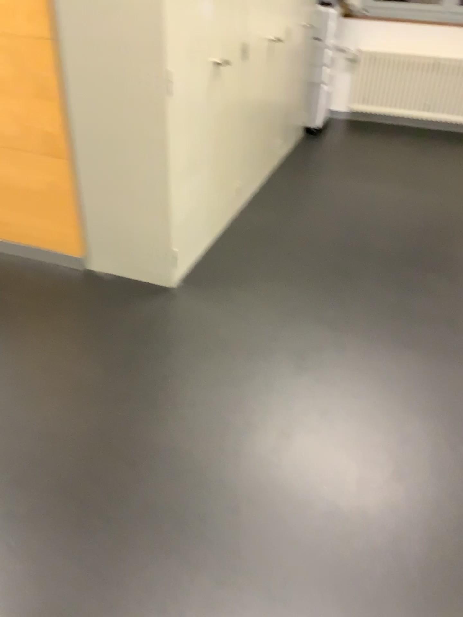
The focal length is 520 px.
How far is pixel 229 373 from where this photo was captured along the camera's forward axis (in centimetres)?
207

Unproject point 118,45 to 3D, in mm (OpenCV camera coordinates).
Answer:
(-448, -1021, 2057)

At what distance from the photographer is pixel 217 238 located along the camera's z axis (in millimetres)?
3020

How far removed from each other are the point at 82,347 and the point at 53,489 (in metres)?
0.71

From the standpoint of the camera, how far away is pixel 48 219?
2639 mm

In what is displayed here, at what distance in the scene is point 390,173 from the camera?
4223 mm

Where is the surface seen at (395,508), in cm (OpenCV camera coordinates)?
(50, 63, 158)

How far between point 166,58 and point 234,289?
3.63 feet

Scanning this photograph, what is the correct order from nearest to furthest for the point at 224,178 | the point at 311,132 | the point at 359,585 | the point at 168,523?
the point at 359,585 < the point at 168,523 < the point at 224,178 < the point at 311,132

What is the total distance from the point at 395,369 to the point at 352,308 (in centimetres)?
45

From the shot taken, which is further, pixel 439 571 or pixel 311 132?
pixel 311 132

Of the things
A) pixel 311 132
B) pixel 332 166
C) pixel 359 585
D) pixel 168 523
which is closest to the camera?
pixel 359 585

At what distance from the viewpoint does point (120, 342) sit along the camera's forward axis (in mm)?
2213

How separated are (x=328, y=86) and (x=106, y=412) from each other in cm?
409

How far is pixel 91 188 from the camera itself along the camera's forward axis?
245 centimetres

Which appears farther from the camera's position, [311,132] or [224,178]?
[311,132]

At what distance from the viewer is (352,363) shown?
2158 mm

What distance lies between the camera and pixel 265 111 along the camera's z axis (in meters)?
3.31

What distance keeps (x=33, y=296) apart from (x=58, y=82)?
983mm

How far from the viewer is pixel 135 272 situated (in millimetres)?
2625

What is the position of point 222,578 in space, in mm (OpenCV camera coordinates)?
(-23, 736, 1373)

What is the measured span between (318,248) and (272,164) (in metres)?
1.14

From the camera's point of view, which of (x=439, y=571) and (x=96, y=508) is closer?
(x=439, y=571)
